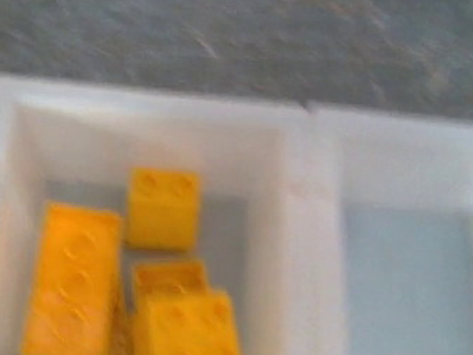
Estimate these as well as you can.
Q1. To pick up the yellow brick near x=163, y=198, how wide is it across?
A1. 3.1 centimeters

Q2. From the camera, how far is the yellow brick near x=163, y=198?
A2. 24.2 centimeters

